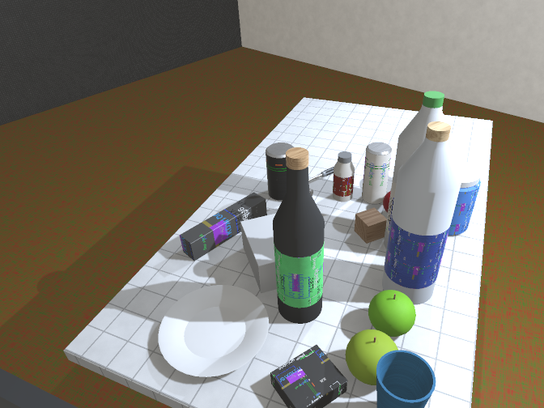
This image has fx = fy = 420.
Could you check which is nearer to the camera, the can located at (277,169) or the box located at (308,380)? the box
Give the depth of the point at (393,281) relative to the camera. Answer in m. 0.707 meters
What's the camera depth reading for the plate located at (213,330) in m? 0.688 meters
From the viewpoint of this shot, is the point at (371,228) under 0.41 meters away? no
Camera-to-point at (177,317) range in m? 0.704 meters
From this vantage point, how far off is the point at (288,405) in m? 0.575 meters
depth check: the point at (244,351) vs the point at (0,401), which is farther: the point at (244,351)
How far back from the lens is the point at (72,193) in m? 2.433 meters
